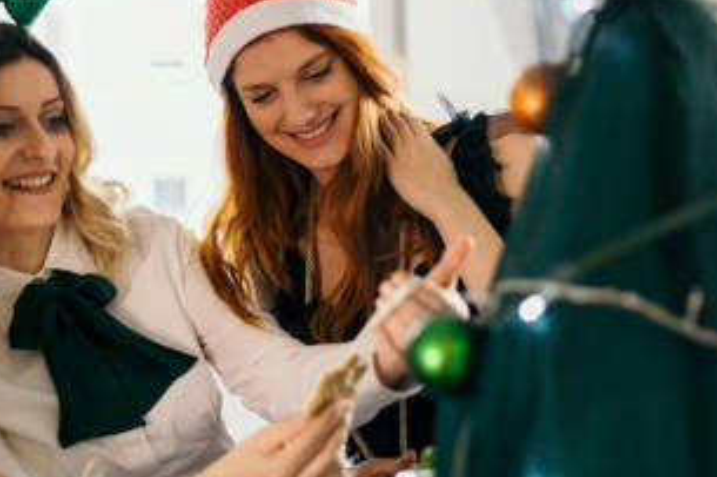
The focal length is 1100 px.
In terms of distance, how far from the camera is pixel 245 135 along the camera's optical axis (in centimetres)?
177

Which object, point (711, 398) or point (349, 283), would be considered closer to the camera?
point (711, 398)

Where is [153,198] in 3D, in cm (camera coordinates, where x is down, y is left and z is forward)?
(-12, 62, 332)

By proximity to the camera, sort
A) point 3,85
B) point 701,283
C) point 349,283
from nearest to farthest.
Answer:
point 701,283 < point 3,85 < point 349,283

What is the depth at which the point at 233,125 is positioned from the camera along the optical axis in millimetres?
1766

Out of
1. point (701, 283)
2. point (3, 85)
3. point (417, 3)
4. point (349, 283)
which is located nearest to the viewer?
point (701, 283)

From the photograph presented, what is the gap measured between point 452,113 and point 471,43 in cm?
160

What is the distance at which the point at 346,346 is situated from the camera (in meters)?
1.43

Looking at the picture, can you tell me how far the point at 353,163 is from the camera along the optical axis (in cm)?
166

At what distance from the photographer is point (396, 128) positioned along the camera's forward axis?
1.67 meters

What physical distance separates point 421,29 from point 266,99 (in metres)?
1.67

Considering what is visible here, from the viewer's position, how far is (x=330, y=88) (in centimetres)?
165

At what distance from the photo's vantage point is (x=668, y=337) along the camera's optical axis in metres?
0.78

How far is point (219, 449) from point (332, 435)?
1.46 ft

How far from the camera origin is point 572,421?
789mm

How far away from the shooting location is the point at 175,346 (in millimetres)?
1435

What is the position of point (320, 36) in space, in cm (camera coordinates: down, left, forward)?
(-31, 6, 167)

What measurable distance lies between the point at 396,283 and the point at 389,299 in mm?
32

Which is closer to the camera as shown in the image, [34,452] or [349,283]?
[34,452]

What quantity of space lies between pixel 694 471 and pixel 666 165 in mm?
215

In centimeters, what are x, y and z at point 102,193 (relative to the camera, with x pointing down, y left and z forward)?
(-6, 36, 151)

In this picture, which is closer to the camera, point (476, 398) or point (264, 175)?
point (476, 398)

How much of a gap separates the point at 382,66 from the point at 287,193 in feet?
0.84
